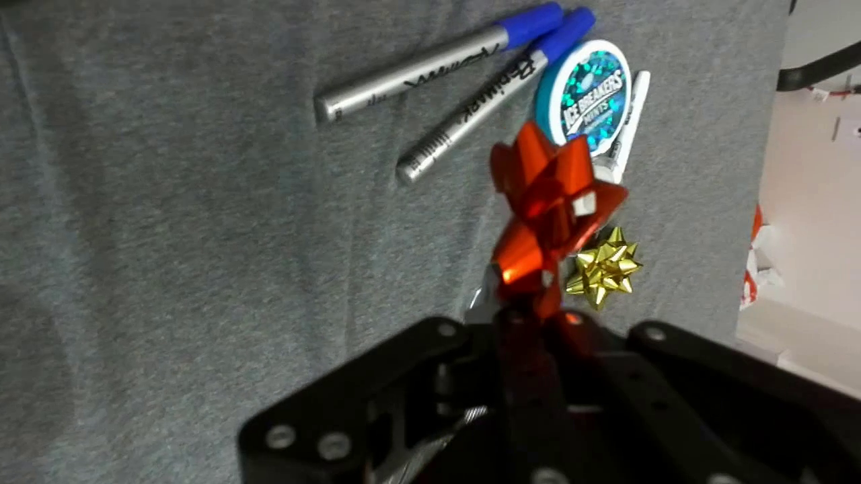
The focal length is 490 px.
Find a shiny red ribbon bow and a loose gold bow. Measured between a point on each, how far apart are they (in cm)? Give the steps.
Shiny red ribbon bow: pixel (553, 208), depth: about 12.9 cm
Loose gold bow: pixel (604, 267), depth: about 40.6 cm
Difference in the image plane: about 11.5 cm
Depth difference = 40.6 - 12.9 = 27.7 cm
Distance = sqrt(difference in the image plane^2 + depth difference^2) = sqrt(11.5^2 + 27.7^2) = 30.0 cm
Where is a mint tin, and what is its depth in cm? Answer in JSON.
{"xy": [592, 97], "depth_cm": 34.7}
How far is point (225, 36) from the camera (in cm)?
22.2
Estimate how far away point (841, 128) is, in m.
1.495
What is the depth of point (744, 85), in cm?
48.5
